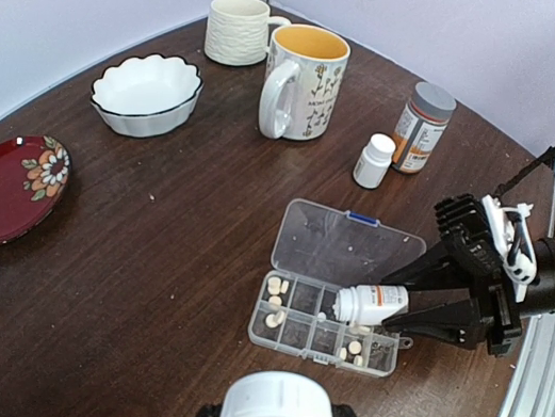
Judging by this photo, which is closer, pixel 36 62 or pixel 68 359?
pixel 68 359

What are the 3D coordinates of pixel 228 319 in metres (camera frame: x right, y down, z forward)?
(-0.042, 0.093, 0.292)

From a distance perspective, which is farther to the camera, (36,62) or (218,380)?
(36,62)

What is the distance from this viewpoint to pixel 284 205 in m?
0.38

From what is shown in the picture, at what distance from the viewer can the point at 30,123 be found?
402 millimetres

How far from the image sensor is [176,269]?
31.3cm

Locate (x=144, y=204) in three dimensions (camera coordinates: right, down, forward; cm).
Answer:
(-13.6, -0.6, 35.0)

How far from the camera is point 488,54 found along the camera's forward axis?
550 mm

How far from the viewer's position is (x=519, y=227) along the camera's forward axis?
179 mm

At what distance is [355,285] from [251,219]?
12.0 cm

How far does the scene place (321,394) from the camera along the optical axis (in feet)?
0.26

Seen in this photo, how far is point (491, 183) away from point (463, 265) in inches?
13.68

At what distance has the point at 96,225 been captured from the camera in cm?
32.7

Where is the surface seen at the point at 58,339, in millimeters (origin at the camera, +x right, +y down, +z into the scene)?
(-189, 109, 253)

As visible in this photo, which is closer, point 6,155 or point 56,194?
point 56,194

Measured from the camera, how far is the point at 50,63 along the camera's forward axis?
0.45 metres

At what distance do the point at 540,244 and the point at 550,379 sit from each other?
0.669 feet

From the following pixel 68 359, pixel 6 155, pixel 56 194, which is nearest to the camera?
pixel 68 359

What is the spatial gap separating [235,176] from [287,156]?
0.07 m

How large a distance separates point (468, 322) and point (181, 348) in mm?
219

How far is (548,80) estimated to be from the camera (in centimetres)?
49.7

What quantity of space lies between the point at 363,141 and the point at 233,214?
0.21 metres

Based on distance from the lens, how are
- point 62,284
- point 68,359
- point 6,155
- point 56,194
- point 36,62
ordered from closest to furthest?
point 68,359
point 62,284
point 56,194
point 6,155
point 36,62
